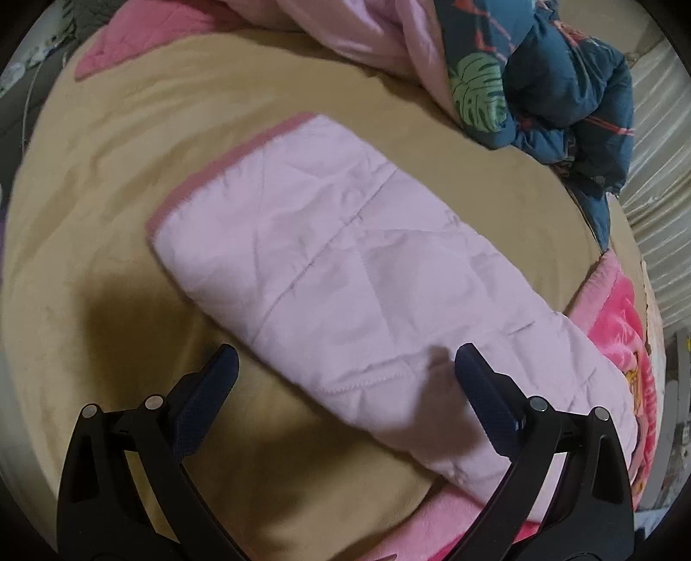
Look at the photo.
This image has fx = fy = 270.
the point at (464, 379) distance to camera ... 10.1 centimetres.
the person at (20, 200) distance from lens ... Person not visible.
depth at the point at (439, 486) ... 11.7 centimetres.
tan sheet (x, y) ... (129, 172)
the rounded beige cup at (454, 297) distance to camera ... Not in view.
